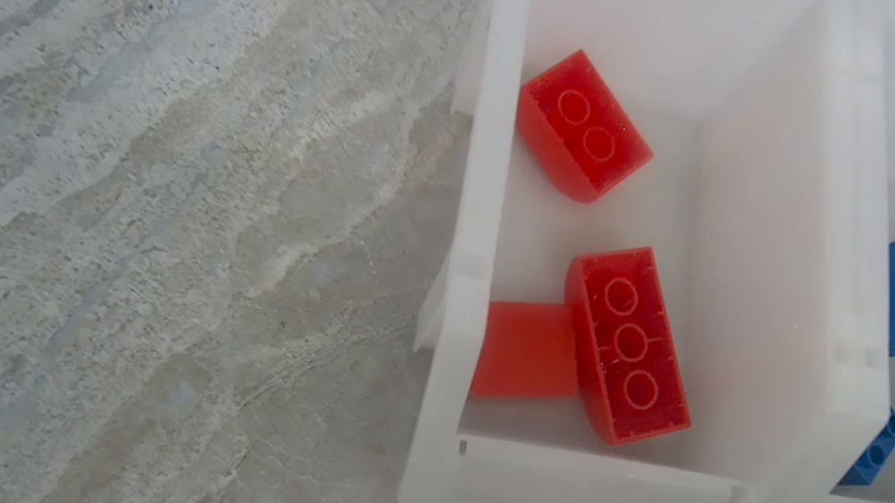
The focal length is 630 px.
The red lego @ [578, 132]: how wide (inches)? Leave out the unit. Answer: 1.5
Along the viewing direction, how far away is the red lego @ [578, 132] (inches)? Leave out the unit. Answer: 9.3
